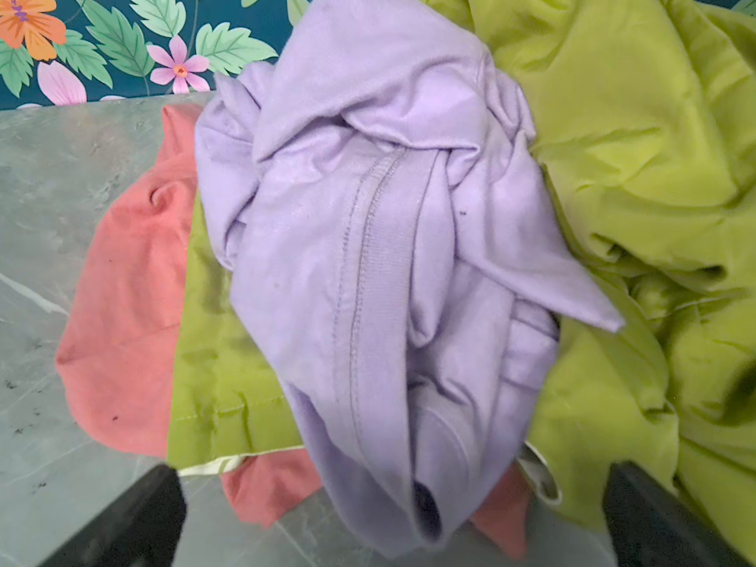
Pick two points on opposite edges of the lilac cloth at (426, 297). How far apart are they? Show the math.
Physical span ≈ 17.9 cm
Edge pixels: (293, 33), (510, 462)
Span in pixels = √((510 − 293)² + (462 − 33)²) = 481 px
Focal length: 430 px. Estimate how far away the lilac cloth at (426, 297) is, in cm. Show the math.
Distance from the camera = focal length × physical span / span in pixels = 430 × 17.9 / 481 = 16.0 cm
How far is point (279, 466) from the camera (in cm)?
17.0
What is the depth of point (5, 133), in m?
0.388
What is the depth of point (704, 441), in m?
0.140
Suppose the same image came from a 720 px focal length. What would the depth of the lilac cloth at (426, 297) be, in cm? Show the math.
Distance from the camera = focal length × physical span / span in pixels = 720 × 17.9 / 481 = 26.8 cm
